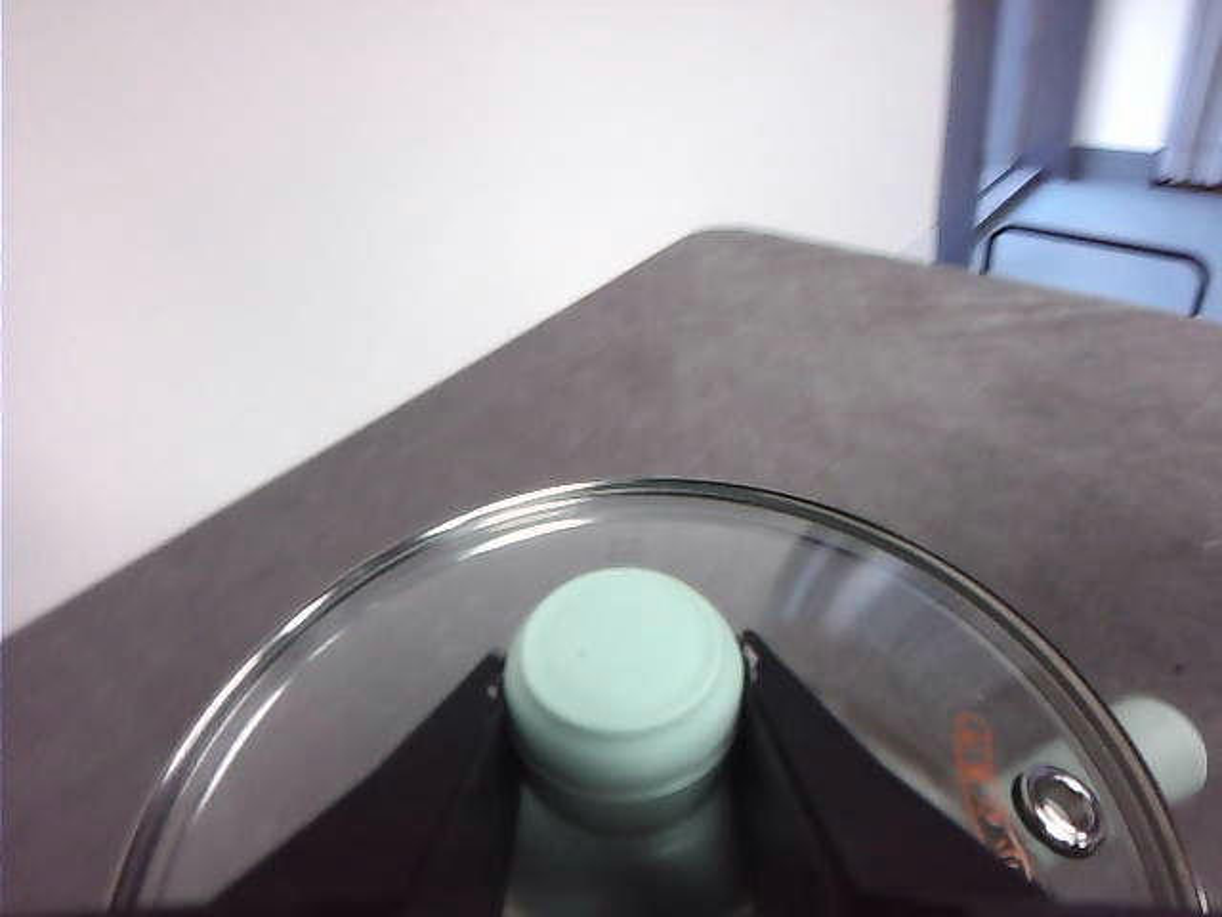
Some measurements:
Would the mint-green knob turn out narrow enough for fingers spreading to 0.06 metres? yep
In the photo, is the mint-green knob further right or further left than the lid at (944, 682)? left
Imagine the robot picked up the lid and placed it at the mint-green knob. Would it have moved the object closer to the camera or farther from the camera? closer
